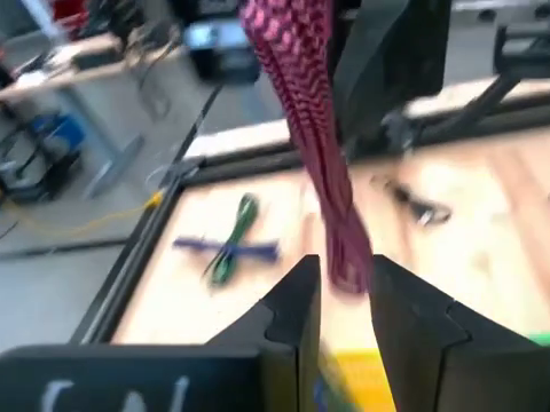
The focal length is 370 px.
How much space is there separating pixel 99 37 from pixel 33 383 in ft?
8.024

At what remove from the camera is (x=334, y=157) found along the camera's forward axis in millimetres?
99

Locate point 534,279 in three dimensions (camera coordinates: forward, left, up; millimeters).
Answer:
(366, -277, -79)

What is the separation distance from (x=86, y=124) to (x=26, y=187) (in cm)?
62.2

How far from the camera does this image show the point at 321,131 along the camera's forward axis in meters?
0.096

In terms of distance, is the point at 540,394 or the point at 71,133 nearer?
the point at 540,394

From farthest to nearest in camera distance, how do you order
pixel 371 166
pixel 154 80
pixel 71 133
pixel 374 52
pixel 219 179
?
pixel 71 133 > pixel 154 80 > pixel 219 179 > pixel 371 166 > pixel 374 52

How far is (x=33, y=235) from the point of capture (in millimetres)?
2556

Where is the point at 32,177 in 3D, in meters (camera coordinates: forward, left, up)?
(2.766, 1.688, 0.196)

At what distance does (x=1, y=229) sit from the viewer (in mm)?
2740

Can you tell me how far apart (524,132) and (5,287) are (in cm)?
259.5

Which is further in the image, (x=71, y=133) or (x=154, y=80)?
(x=71, y=133)

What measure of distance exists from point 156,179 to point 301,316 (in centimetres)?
269.3

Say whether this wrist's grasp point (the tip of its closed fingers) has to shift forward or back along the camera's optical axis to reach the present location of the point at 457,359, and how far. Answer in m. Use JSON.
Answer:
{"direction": "back", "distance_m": 0.055}

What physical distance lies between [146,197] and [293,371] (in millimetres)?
2572

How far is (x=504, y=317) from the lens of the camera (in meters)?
0.350

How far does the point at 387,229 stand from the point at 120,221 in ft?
7.132

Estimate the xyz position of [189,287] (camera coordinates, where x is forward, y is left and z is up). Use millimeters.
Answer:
(528, 117, -114)

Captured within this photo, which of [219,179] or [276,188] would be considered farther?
[219,179]

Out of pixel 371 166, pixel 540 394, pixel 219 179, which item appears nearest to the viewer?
pixel 540 394

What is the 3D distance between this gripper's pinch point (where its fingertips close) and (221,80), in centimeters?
13.7

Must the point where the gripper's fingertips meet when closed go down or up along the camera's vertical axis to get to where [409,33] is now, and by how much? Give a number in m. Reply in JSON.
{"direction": "up", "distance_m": 0.083}

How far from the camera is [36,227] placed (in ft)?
8.602

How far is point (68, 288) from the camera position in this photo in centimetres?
203.1

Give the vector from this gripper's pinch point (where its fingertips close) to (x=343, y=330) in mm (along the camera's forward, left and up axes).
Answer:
(294, -54, -117)

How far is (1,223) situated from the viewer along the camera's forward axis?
2.809 metres

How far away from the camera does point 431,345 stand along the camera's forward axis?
0.061 m
